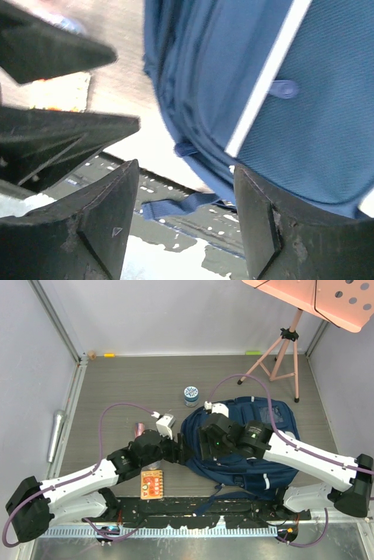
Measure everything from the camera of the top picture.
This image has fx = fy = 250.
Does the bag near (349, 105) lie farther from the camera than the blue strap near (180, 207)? No
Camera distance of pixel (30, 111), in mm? ~124 mm
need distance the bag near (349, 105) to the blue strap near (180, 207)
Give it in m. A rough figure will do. ~0.25 m
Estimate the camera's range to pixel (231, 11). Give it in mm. ~189 mm
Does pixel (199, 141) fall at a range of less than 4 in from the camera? No
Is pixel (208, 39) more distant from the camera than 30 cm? No
